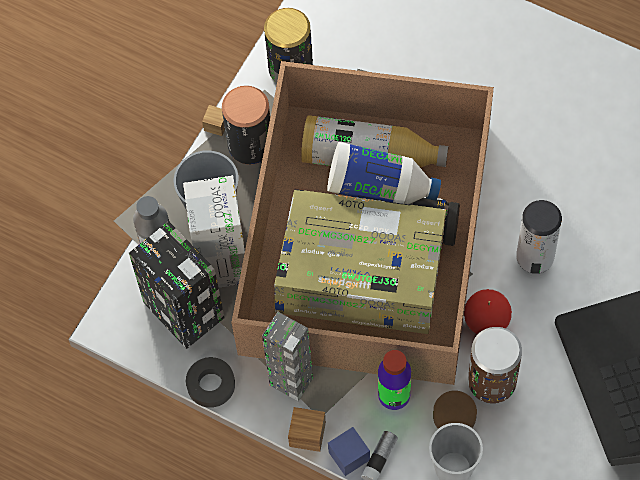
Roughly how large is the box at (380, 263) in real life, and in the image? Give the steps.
Actual size ≈ 21.0 cm
Opposite edges: (281, 250), (437, 271)
Size in the image = √((437 − 281)² + (271 − 250)²) = 157 px
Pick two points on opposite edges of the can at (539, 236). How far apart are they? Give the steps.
Actual size ≈ 5.1 cm
Opposite edges: (520, 233), (557, 240)
Size in the image = √((557 − 520)² + (240 − 233)²) = 38 px
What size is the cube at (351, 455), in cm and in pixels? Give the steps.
Actual size ≈ 4.9 cm
Opposite edges: (339, 436), (359, 466)
Size in the image = √((359 − 339)² + (466 − 436)²) = 36 px
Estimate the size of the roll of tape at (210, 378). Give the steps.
Actual size ≈ 7.0 cm
Opposite edges: (210, 357), (210, 407)
Size in the image = 407 − 357 = 50 px
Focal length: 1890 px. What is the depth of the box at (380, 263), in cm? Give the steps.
Distance = focal length × actual size / size in the image = 1890 × 21.0 / 157 = 252.8 cm
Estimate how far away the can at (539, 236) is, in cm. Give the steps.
Distance = focal length × actual size / size in the image = 1890 × 5.1 / 38 = 253.7 cm
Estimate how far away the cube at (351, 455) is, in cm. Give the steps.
Distance = focal length × actual size / size in the image = 1890 × 4.9 / 36 = 257.2 cm
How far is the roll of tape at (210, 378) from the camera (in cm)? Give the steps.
Distance = focal length × actual size / size in the image = 1890 × 7.0 / 50 = 264.6 cm
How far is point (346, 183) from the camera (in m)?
2.556
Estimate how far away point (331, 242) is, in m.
2.521
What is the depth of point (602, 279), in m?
2.631
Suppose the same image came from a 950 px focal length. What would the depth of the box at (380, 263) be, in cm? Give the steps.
Distance = focal length × actual size / size in the image = 950 × 21.0 / 157 = 127.1 cm
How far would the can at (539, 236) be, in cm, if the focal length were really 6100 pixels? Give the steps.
Distance = focal length × actual size / size in the image = 6100 × 5.1 / 38 = 818.7 cm
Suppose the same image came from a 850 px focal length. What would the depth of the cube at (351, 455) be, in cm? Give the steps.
Distance = focal length × actual size / size in the image = 850 × 4.9 / 36 = 115.7 cm
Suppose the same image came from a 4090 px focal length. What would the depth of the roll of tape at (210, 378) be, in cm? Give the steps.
Distance = focal length × actual size / size in the image = 4090 × 7.0 / 50 = 572.6 cm
